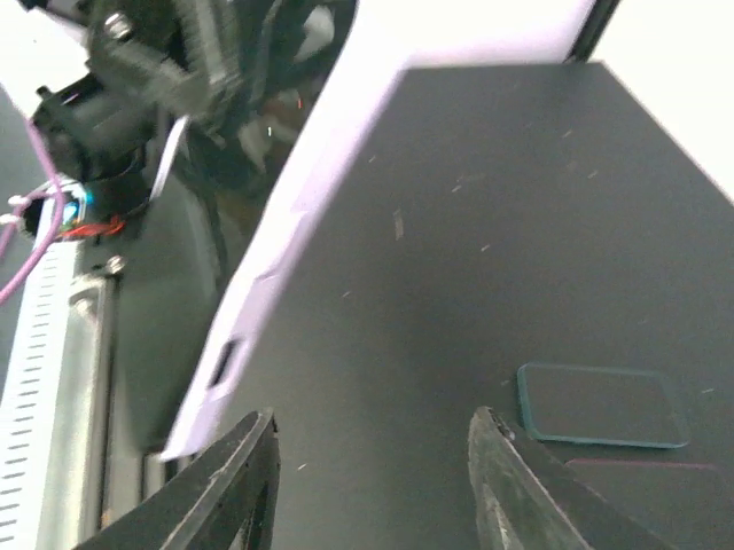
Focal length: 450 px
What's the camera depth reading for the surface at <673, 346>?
Roughly 46.7cm
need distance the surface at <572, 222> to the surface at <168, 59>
Roughly 52.0cm
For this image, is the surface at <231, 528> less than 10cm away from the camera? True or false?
True
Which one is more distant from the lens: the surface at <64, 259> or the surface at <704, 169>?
The surface at <704, 169>
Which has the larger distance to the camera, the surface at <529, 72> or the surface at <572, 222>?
The surface at <529, 72>
